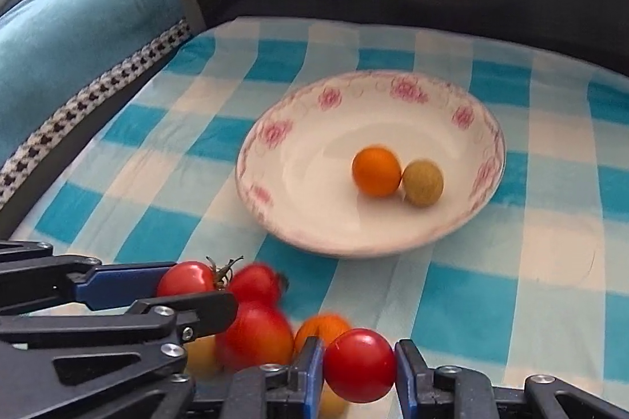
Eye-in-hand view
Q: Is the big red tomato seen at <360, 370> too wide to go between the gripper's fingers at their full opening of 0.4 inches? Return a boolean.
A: true
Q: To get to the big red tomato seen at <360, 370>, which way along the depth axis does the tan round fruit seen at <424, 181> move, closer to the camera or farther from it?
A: closer
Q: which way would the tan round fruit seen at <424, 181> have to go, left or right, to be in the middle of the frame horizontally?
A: left
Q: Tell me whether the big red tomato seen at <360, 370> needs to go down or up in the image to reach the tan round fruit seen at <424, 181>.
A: up
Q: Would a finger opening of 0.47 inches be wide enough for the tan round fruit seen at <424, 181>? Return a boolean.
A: false
